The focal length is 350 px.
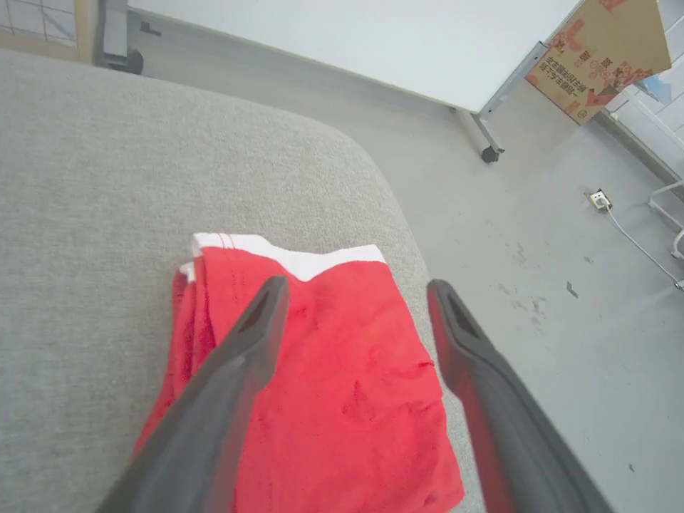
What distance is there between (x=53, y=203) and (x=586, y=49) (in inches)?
83.09

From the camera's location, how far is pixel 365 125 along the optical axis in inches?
41.49

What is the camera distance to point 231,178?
0.245 metres

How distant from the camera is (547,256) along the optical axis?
1080 millimetres

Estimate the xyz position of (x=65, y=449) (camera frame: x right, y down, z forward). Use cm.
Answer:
(-10.7, 7.5, 13.3)

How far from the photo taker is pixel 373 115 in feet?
3.602

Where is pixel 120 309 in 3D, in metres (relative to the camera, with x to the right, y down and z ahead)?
(-0.106, 0.025, 0.167)

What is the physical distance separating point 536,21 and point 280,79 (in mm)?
746

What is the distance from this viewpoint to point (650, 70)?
1.494 meters

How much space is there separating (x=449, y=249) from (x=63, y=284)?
85.4 centimetres

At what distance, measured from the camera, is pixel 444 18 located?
0.925 meters

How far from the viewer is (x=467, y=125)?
1337 mm

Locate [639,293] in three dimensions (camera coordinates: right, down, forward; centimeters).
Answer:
(107.1, 13.5, 123.7)

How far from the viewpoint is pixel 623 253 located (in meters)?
1.357

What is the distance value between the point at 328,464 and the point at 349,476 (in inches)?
0.43

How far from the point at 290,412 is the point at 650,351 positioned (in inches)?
53.22

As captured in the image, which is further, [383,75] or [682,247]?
[682,247]

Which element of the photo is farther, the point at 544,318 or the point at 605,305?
the point at 605,305

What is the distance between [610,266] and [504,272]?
1.971 feet

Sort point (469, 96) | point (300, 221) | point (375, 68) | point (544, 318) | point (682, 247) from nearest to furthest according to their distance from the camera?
point (300, 221)
point (544, 318)
point (375, 68)
point (469, 96)
point (682, 247)

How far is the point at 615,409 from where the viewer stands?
0.850m

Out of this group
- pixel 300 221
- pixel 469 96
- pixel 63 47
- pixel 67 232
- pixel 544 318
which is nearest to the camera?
pixel 67 232

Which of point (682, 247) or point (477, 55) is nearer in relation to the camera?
point (477, 55)
